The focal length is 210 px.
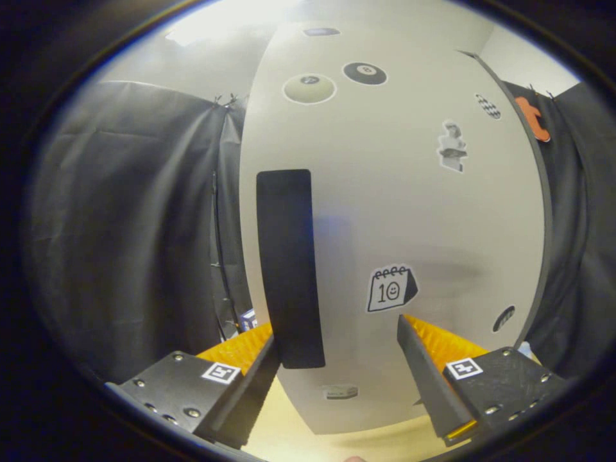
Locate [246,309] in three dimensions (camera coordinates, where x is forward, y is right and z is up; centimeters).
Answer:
(84.0, -28.5, -38.7)

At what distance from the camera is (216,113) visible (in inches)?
33.06

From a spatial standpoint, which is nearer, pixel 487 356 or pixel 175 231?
pixel 487 356

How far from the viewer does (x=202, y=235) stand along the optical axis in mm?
827

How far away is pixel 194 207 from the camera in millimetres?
800

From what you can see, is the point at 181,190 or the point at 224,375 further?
the point at 181,190

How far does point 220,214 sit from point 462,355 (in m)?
0.92

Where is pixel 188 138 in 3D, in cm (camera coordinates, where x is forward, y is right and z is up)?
(74.8, -55.8, 47.0)

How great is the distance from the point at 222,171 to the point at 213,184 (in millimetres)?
77

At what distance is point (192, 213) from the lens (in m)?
0.79

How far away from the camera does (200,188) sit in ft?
2.69

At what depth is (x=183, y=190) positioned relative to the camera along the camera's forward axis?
2.477 ft

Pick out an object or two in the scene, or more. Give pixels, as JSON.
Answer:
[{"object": "calendar sticker", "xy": [390, 288]}, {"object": "small figure sticker", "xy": [453, 148]}, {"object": "small pale label", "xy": [340, 391]}, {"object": "white cabinet door", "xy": [390, 212]}, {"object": "pale bench", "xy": [340, 443]}, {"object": "dark upright handle", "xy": [289, 265]}]

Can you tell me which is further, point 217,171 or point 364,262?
point 217,171

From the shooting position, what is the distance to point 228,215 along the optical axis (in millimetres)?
842

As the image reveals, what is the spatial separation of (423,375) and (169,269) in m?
0.89

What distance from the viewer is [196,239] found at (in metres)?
0.81

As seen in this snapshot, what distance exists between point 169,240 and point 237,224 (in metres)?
0.30
